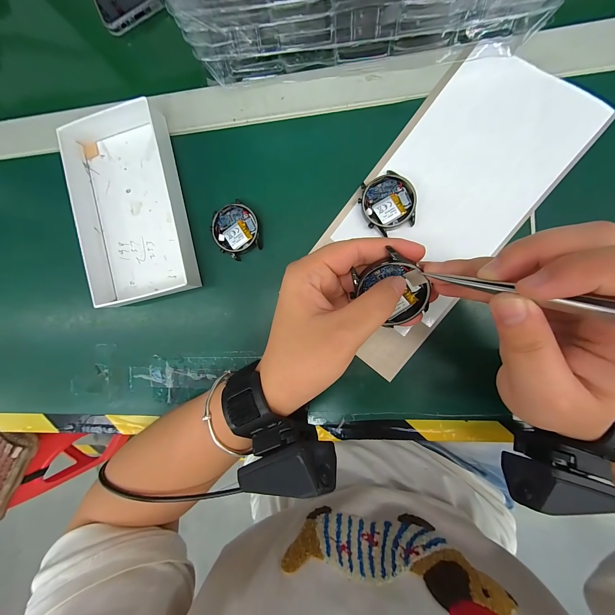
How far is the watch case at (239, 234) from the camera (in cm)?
24.6
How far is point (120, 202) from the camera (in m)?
0.236
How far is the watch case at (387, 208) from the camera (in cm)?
22.8
